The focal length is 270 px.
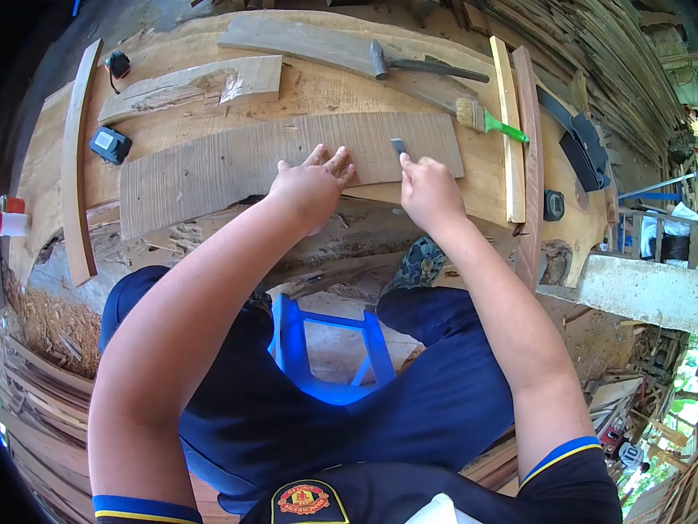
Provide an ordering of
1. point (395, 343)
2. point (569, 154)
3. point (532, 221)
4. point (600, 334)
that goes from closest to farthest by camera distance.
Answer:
point (532, 221)
point (569, 154)
point (395, 343)
point (600, 334)

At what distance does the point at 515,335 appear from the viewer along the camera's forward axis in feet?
0.847

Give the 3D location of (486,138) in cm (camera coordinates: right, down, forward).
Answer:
(28.4, -26.6, 47.2)

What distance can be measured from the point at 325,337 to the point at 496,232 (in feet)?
2.279

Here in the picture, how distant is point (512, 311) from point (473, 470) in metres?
1.223

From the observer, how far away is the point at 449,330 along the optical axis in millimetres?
430

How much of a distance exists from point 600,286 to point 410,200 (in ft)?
2.321

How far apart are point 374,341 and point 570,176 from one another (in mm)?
769

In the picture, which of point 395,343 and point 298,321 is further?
point 395,343

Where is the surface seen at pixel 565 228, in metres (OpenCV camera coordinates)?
(0.578, -0.097, 0.543)

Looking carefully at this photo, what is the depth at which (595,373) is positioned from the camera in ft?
5.132

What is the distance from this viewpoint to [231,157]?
0.357 metres

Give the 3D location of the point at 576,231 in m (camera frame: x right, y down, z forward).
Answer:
(0.639, -0.095, 0.554)

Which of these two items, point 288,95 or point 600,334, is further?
point 600,334

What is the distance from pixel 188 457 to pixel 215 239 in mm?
260

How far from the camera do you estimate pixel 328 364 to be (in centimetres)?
96.3

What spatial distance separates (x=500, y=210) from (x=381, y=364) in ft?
1.581

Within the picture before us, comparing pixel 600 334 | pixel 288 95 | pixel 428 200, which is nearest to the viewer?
pixel 428 200

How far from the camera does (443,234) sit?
32.4 centimetres

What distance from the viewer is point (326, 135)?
0.389 metres

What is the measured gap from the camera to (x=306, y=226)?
0.851 feet

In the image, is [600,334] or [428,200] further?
[600,334]

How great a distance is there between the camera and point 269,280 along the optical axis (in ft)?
2.136
